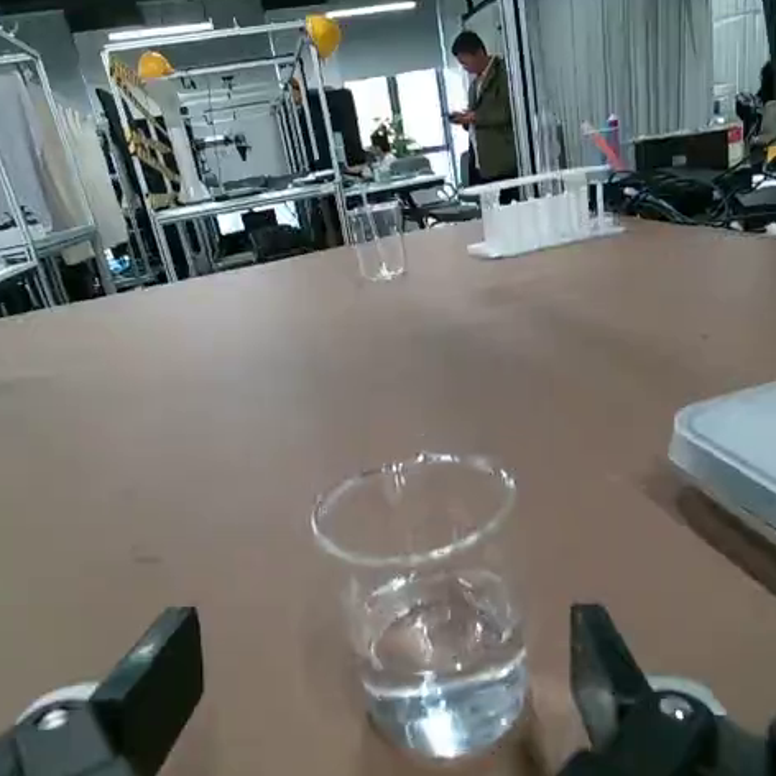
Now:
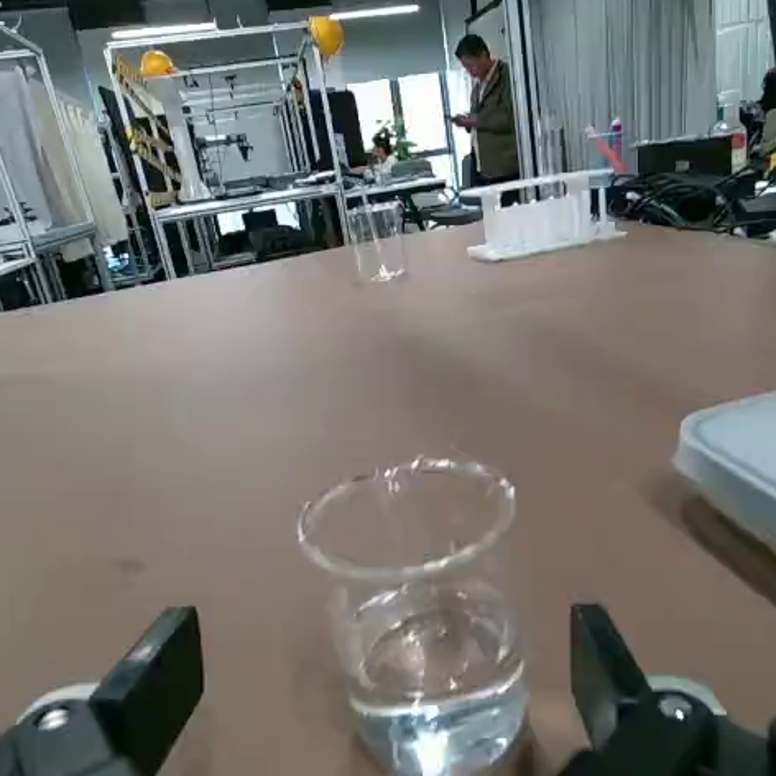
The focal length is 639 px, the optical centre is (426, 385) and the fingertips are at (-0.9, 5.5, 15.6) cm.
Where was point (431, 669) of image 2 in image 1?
[438, 653]
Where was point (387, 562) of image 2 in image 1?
[395, 550]
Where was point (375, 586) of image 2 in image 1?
[385, 574]
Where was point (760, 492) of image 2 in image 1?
[756, 486]
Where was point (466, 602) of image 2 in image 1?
[470, 589]
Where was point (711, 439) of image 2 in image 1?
[705, 433]
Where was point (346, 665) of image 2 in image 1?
[357, 649]
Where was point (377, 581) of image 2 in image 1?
[386, 569]
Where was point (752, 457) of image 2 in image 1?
[746, 451]
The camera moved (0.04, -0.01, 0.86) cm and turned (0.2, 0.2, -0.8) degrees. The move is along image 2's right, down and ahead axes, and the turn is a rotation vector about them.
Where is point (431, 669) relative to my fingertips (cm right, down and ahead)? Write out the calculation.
Match in image 1: (438, 653)
Lens distortion: small
With the camera's turn undone = (438, 653) rotated by (-0.2, -0.2, 0.8) degrees = (432, 656)
Disparity in y = 656 - 669 = -13 px
Pixels from centre = 656 - 385 = 271 px
Depth = (focal length * move down - pixels from centre * move ahead) / disparity = (639 * (-0.01) - 271 * 0.86) / (-13) = (-6.39 - 233.06) / (-13) = -239.45 / (-13) = 18.4 cm
Right of the camera = (x - centre x) * depth / focal length = (431 - 426) * 18.4 / 639 = 0.1 cm
Down from the camera = (y - centre y) * depth / focal length = (669 - 385) * 18.4 / 639 = 8.2 cm
From the fingertips = (right, down, depth) - fingertips = (0.1, 8.2, 18.4) - (-0.9, 5.5, 15.6) = (1.0, 2.7, 2.8) cm
If I closed now, would that point be between the fingertips? no
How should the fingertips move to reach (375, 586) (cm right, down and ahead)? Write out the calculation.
Match in image 1: (385, 574)
Lens distortion: small
With the camera's turn undone = (385, 574) rotated by (-0.2, -0.2, 0.8) degrees = (380, 576)
Disparity in y = 576 - 586 = -10 px
Pixels from centre = 576 - 385 = 191 px
Depth = (focal length * move down - pixels from centre * move ahead) / disparity = (639 * (-0.01) - 191 * 0.86) / (-10) = (-6.39 - 164.26) / (-10) = -170.65 / (-10) = 17.1 cm
Right of the camera = (x - centre x) * depth / focal length = (375 - 426) * 17.1 / 639 = -1.4 cm
Down from the camera = (y - centre y) * depth / focal length = (586 - 385) * 17.1 / 639 = 5.4 cm
From the fingertips = (right, down, depth) - fingertips = (-1.4, 5.4, 17.1) - (-0.9, 5.5, 15.6) = (-0.5, -0.1, 1.5) cm
If I closed now, would that point be between the fingertips? maybe
